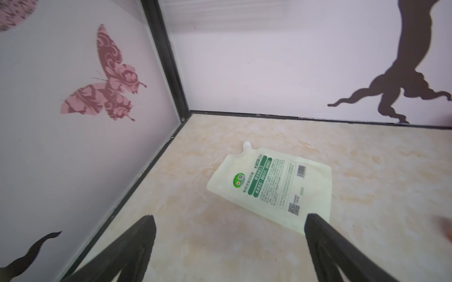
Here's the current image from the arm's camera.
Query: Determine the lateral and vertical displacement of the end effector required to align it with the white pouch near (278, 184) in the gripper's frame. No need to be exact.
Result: right 10 cm, down 12 cm
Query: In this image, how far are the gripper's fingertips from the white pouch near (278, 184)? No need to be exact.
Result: 22 cm
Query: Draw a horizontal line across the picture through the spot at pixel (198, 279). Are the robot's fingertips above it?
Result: yes
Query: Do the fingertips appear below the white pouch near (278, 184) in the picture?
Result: yes
